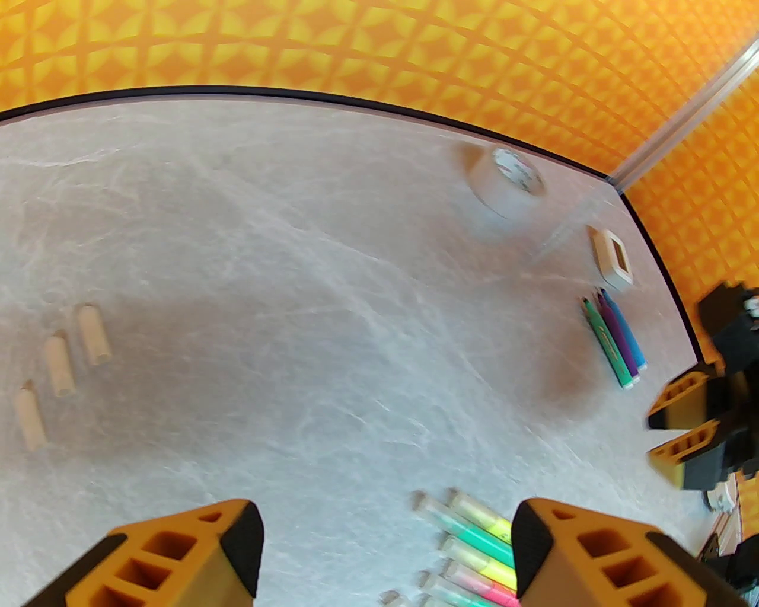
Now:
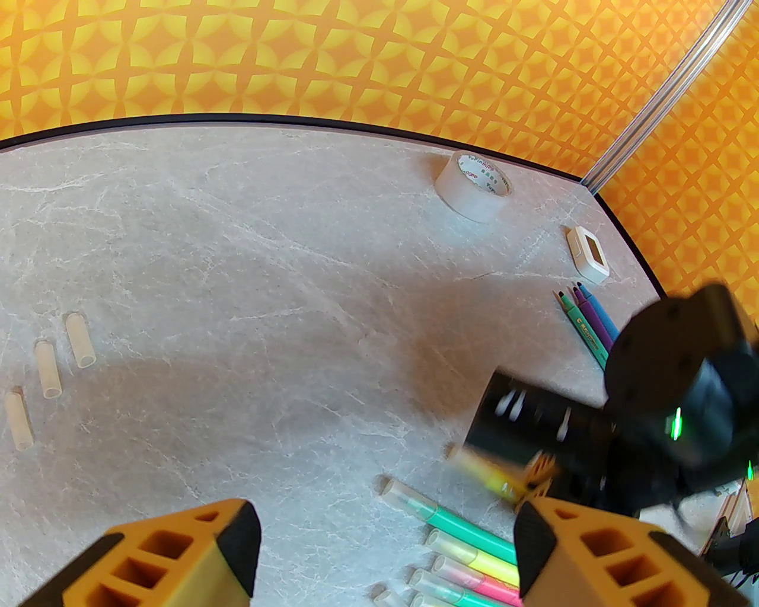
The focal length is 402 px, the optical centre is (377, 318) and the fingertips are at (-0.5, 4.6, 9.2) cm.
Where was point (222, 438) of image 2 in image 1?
[244, 443]
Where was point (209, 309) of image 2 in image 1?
[233, 303]
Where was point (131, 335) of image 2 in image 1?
[149, 331]
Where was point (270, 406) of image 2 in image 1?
[294, 411]
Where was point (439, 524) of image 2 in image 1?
[457, 532]
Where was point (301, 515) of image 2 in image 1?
[321, 523]
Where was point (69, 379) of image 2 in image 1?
[82, 377]
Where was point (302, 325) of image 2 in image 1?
[329, 325]
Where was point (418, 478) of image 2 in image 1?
[438, 487]
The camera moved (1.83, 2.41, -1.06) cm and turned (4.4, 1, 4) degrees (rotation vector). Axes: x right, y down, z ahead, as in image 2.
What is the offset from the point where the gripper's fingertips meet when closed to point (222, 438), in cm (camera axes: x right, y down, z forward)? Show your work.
In image 1: (244, 443)
Lens distortion: small
Corrected for the turn = (244, 443) rotated by (-4.4, -1, -4) degrees = (243, 488)
Parallax in y = 488 - 438 = 50 px
Pixels from centre = 488 - 318 = 170 px
Depth = (focal length · move down - pixels from centre · move ahead) / parallax = (402 · 2.41 - 170 · (-1.06)) / 50 = (968.82 - (-180.2)) / 50 = 1149.02 / 50 = 23.0 cm
Right of the camera ≈ -9.8 cm
Down from the camera ≈ 7.5 cm
Offset = (right, down, depth) - fingertips = (-9.8, 7.5, 23.0) - (-0.5, 4.6, 9.2) = (-9.3, 2.9, 13.8) cm
Would closing now pinch that exact spot? no
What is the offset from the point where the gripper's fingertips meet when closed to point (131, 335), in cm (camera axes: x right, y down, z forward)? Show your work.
In image 1: (149, 331)
Lens distortion: small
Corrected for the turn = (149, 331) rotated by (-4.4, -1, -4) degrees = (141, 379)
Parallax in y = 379 - 335 = 44 px
Pixels from centre = 379 - 318 = 61 px
Depth = (focal length · move down - pixels from centre · move ahead) / parallax = (402 · 2.41 - 61 · (-1.06)) / 44 = (968.82 - (-64.66)) / 44 = 1033.48 / 44 = 23.5 cm
Right of the camera ≈ -17.0 cm
Down from the camera ≈ 1.2 cm
Offset = (right, down, depth) - fingertips = (-17.0, 1.2, 23.5) - (-0.5, 4.6, 9.2) = (-16.5, -3.4, 14.3) cm
Would closing now pinch that exact spot? no
